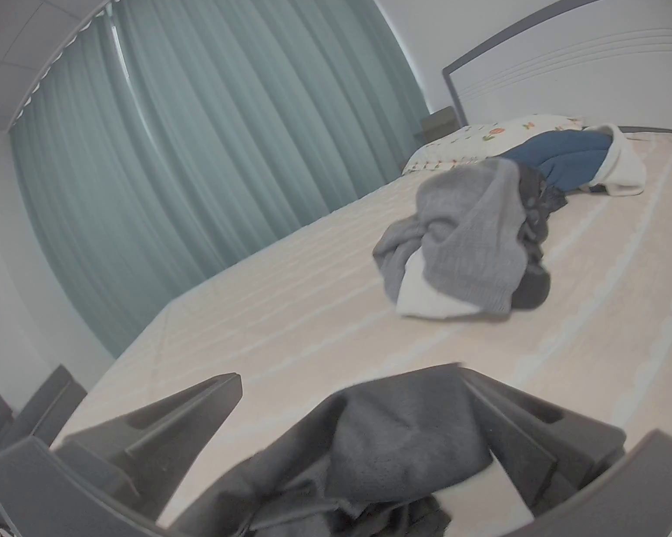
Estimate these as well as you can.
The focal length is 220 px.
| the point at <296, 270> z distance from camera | 55.7 cm |
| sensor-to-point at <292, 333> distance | 32.1 cm |
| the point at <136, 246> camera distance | 125.5 cm |
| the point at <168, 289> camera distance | 139.4 cm |
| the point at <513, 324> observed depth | 16.6 cm |
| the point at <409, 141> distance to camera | 135.5 cm |
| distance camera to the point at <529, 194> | 22.0 cm |
